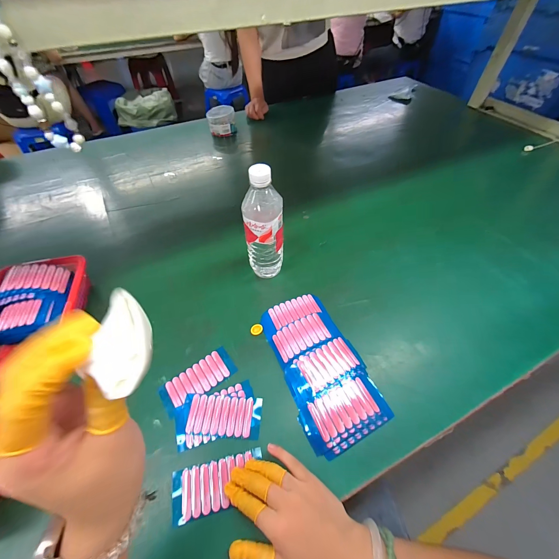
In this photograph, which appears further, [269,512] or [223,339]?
[223,339]

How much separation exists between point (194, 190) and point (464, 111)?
1.250 m

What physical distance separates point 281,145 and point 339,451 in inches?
47.17

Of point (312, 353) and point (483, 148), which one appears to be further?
point (483, 148)

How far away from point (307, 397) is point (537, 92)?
177.4cm

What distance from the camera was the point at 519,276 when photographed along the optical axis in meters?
0.516

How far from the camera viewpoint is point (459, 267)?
540mm

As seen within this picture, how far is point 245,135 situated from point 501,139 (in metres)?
1.079

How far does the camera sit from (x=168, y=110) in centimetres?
211.6

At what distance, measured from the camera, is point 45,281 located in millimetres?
453

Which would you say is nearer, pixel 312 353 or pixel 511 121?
pixel 312 353

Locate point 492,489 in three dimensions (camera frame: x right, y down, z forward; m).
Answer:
(0.782, 0.772, 0.938)

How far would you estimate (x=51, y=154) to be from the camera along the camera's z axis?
0.879 metres

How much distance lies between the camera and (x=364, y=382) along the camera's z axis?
38.6 centimetres

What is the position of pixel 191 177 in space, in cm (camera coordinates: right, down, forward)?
(-26.8, -31.2, 77.9)

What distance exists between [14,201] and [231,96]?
2027mm

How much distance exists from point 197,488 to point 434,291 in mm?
527

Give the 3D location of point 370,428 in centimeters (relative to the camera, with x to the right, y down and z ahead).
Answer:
(12.8, 20.8, 35.8)

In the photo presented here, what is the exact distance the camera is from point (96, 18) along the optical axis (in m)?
0.237

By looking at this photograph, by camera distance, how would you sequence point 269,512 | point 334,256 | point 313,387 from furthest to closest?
1. point 334,256
2. point 313,387
3. point 269,512

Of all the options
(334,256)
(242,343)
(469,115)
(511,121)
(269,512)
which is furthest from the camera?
(469,115)

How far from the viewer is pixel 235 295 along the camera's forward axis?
0.534 m

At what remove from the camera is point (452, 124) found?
1.204 metres
